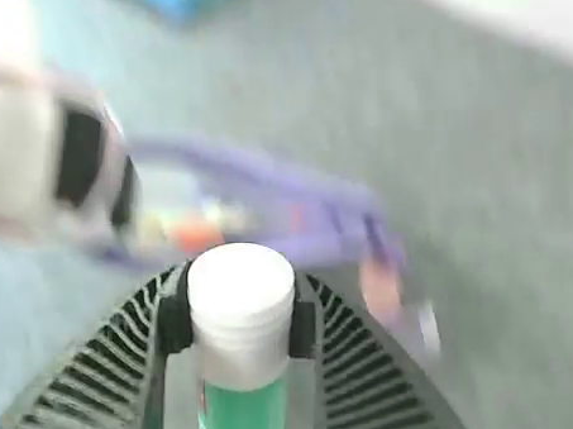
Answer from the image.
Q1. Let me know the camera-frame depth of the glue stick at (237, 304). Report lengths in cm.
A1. The camera is 11.5 cm from the glue stick at (237, 304).

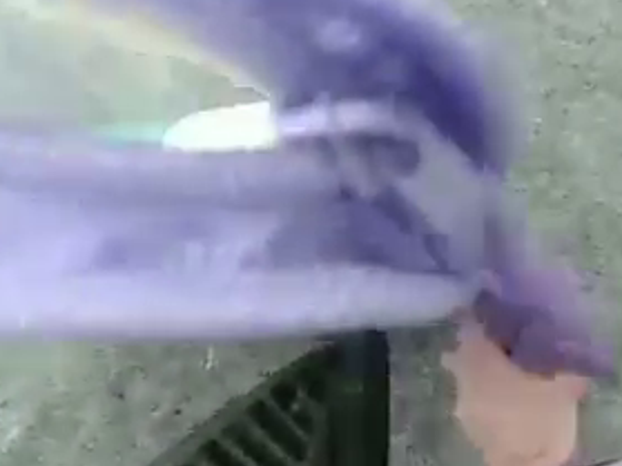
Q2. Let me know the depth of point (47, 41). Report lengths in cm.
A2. The camera is 29.4 cm from point (47, 41).

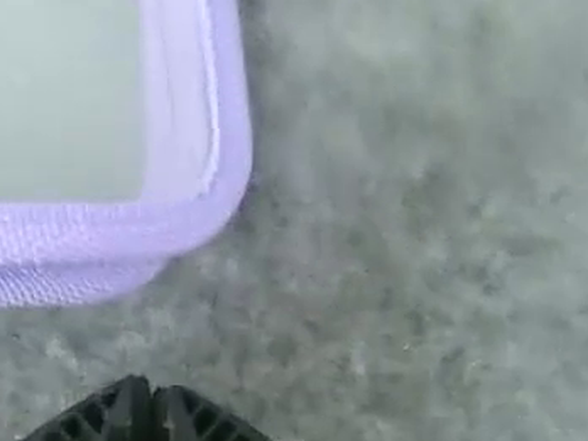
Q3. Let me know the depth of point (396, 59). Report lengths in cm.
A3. The camera is 17.9 cm from point (396, 59).

